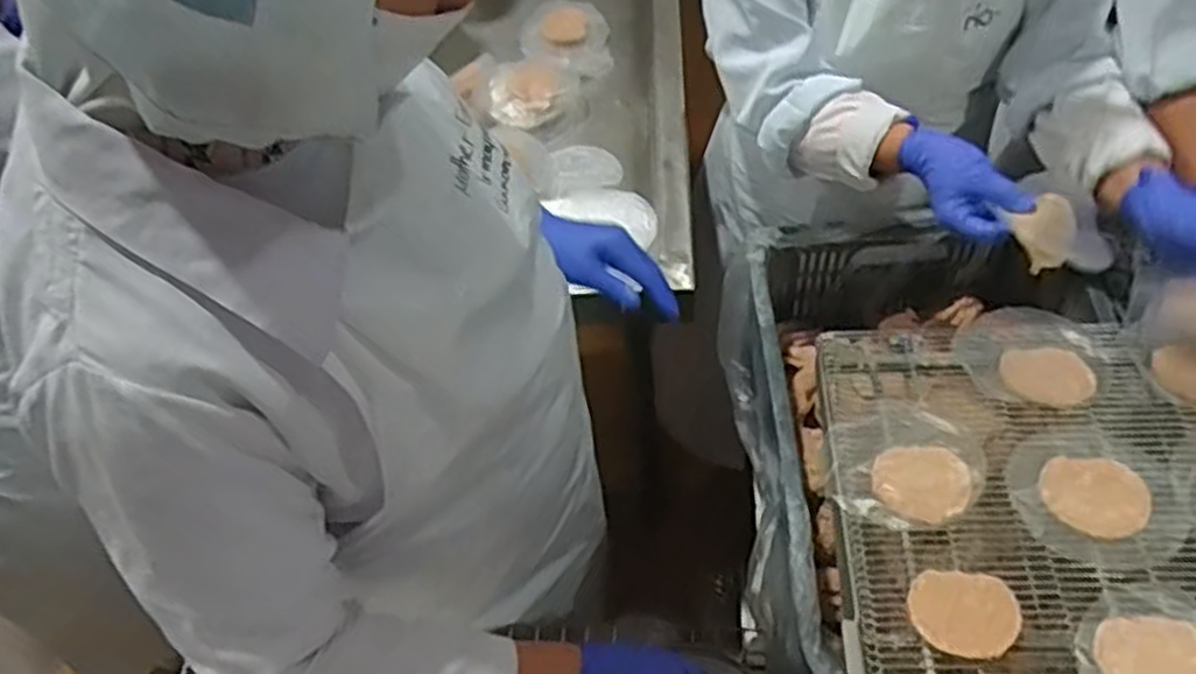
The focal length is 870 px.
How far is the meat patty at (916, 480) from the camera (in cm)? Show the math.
Edges: (871, 485), (975, 485)
Actual size ≈ 8.0 cm
Size in the image = 975 − 871 = 104 px
Distance = focal length × actual size ÷ size in the image = 870 × 8.0 ÷ 104 = 66.9 cm
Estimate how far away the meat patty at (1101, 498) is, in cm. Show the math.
Edges: (1040, 498), (1151, 498)
Actual size ≈ 8.2 cm
Size in the image = 1151 − 1040 = 111 px
Distance = focal length × actual size ÷ size in the image = 870 × 8.2 ÷ 111 = 64.3 cm
